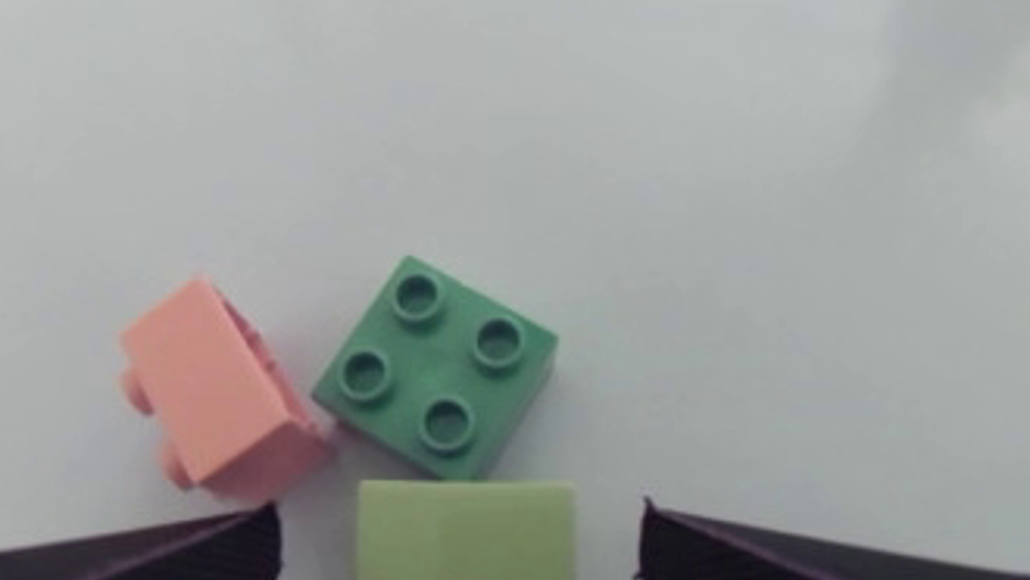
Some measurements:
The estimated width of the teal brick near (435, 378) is 3 cm.
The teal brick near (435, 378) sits 12 cm from the camera.
